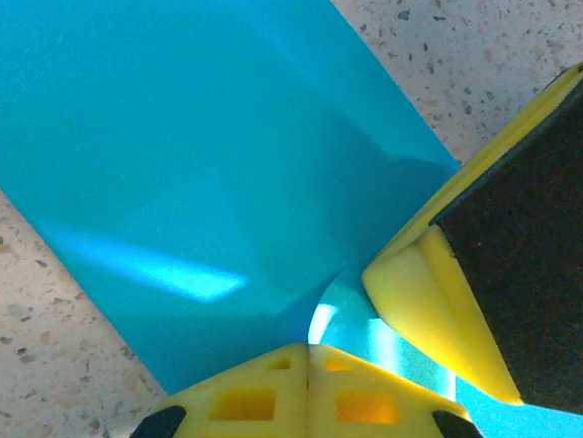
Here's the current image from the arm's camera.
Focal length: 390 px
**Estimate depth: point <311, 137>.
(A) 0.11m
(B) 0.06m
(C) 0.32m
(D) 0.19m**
(A) 0.11m

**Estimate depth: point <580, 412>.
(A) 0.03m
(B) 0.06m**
(B) 0.06m

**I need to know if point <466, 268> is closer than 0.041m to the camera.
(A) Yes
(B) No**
(B) No

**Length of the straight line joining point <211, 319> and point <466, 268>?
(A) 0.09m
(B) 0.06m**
(B) 0.06m

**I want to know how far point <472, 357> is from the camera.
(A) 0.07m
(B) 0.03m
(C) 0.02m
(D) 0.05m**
(A) 0.07m

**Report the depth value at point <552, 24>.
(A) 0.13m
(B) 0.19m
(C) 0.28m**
(A) 0.13m

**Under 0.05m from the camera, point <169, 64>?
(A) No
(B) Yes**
(A) No

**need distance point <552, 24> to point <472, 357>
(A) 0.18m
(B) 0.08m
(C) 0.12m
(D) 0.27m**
(C) 0.12m

